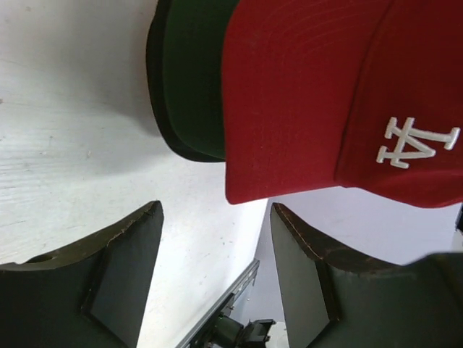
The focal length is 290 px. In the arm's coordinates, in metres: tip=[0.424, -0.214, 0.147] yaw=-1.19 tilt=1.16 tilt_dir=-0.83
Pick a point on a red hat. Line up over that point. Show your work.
Red hat: pixel (343, 90)
Going straight down, the gripper lands at: (55, 160)
Error right in the image ≈ 0.079 m
Error up in the image ≈ 0.047 m
Image right, in the arm's axes = (cos(yaw), sin(yaw)) = (cos(-1.19), sin(-1.19)) = (0.372, -0.928)
Image up, in the arm's axes = (-sin(yaw), cos(yaw)) = (0.928, 0.372)
Move = error right · image right + error up · image up = 0.079 · (0.372, -0.928) + 0.047 · (0.928, 0.372) = (0.073, -0.056) m
Goal = tip + move = (0.424, -0.214) + (0.073, -0.056) = (0.497, -0.270) m
Distance to move = √(0.073² + (-0.056)²) = 0.092 m
Lined up already (within 0.02 m)? 0.092 ≥ 0.02, so no
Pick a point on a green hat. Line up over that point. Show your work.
Green hat: pixel (155, 45)
Going straight down, the gripper lands at: (55, 160)
Error right in the image ≈ 0.068 m
Error up in the image ≈ 0.067 m
Image right, in the arm's axes = (cos(yaw), sin(yaw)) = (cos(-1.19), sin(-1.19)) = (0.372, -0.928)
Image up, in the arm's axes = (-sin(yaw), cos(yaw)) = (0.928, 0.372)
Move = error right · image right + error up · image up = 0.068 · (0.372, -0.928) + 0.067 · (0.928, 0.372) = (0.087, -0.038) m
Goal = tip + move = (0.424, -0.214) + (0.087, -0.038) = (0.511, -0.252) m
Distance to move = √(0.087² + (-0.038)²) = 0.095 m
Lined up already (within 0.02 m)? 0.095 ≥ 0.02, so no
